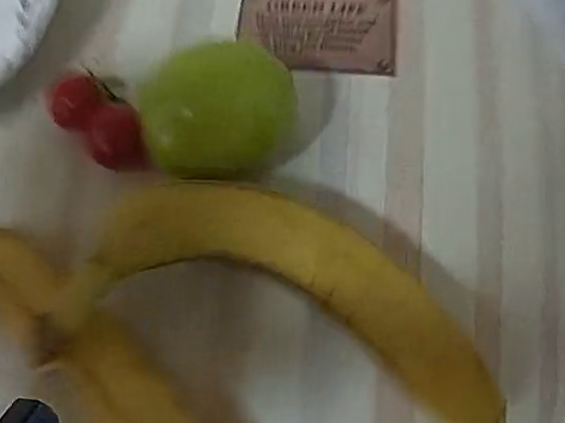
Which of the green fruit at pixel column 216, row 110 or the curved banana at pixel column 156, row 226 would a wiper moving downward from the image's top border reach sooner?
=> the green fruit
If this picture were rotated 90 degrees clockwise, which of the curved banana or the green fruit at pixel column 216, row 110 would be further left?
=> the curved banana
